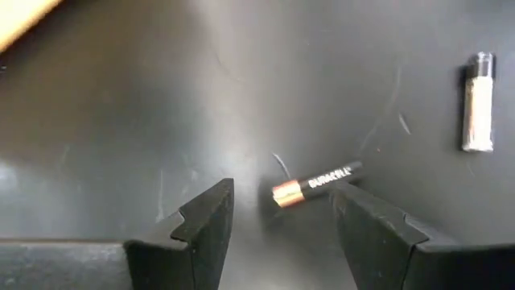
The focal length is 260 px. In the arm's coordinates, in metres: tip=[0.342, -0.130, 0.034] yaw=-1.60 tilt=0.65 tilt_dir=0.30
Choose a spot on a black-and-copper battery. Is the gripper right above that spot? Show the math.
Black-and-copper battery: at (316, 183)
Spot straight below the gripper: (292, 198)
Error right in the image ~ 0.013 m
Error up in the image ~ 0.008 m
Image right, in the arm's axes = (cos(yaw), sin(yaw)) = (cos(-1.60), sin(-1.60)) = (-0.029, -1.000)
Image up, in the arm's axes = (-sin(yaw), cos(yaw)) = (1.000, -0.029)
Move = error right * image right + error up * image up = 0.013 * (-0.029, -1.000) + 0.008 * (1.000, -0.029) = (0.008, -0.013) m
Goal = tip + move = (0.342, -0.130) + (0.008, -0.013) = (0.350, -0.143) m
Distance to move = sqrt(0.008**2 + (-0.013)**2) = 0.015 m
Lined up (within 0.02 m)? 0.015 < 0.02, so yes
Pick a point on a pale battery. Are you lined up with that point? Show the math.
Pale battery: at (478, 105)
Spot straight below the gripper: (292, 198)
Error right in the image ~ 0.094 m
Error up in the image ~ 0.044 m
Image right, in the arm's axes = (cos(yaw), sin(yaw)) = (cos(-1.60), sin(-1.60)) = (-0.029, -1.000)
Image up, in the arm's axes = (-sin(yaw), cos(yaw)) = (1.000, -0.029)
Move = error right * image right + error up * image up = 0.094 * (-0.029, -1.000) + 0.044 * (1.000, -0.029) = (0.041, -0.095) m
Goal = tip + move = (0.342, -0.130) + (0.041, -0.095) = (0.383, -0.225) m
Distance to move = sqrt(0.041**2 + (-0.095)**2) = 0.103 m
Lined up (within 0.02 m)? 0.103 >= 0.02, so no
